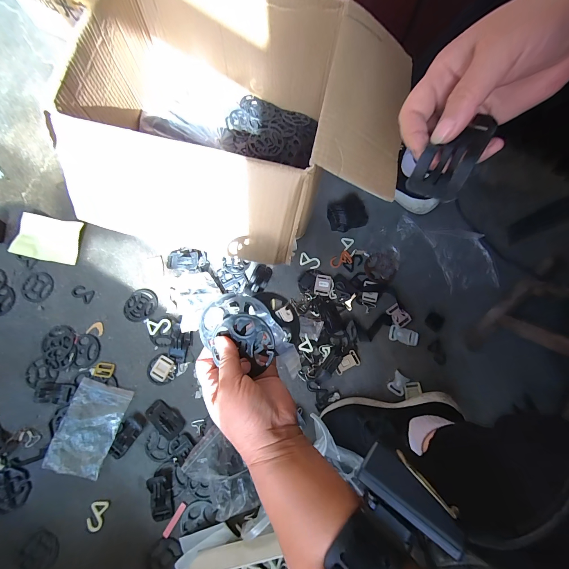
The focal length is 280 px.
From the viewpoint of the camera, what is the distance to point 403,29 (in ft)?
1.804

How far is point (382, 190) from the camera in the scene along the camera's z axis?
39.1 cm

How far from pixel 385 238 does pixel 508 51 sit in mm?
444

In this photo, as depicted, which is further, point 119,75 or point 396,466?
point 119,75

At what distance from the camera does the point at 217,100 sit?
1.977ft

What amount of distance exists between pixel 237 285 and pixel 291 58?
0.441 m

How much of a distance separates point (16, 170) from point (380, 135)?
0.776 meters

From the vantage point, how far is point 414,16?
20.93 inches

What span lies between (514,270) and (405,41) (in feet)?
1.708

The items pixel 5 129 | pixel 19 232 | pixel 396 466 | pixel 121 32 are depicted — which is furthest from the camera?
pixel 5 129

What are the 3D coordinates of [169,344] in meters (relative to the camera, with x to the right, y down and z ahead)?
(-0.223, 0.117, 0.538)

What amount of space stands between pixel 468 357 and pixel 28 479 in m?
0.833

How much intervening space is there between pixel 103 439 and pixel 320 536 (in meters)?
0.477

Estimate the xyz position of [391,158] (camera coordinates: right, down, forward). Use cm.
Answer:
(15.4, -18.3, 40.1)

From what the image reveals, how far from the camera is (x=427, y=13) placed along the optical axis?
52.3 cm

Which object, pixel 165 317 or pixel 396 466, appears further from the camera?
pixel 165 317

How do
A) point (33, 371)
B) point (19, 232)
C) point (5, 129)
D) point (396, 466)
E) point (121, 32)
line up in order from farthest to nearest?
point (5, 129), point (19, 232), point (33, 371), point (121, 32), point (396, 466)

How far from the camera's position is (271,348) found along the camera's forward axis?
271 millimetres

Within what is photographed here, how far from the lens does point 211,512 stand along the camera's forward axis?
1.571 ft

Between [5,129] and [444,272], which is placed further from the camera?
[5,129]

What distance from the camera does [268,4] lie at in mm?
437

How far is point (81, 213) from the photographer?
42.5cm

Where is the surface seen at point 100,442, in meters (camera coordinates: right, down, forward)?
(-0.323, 0.278, 0.488)
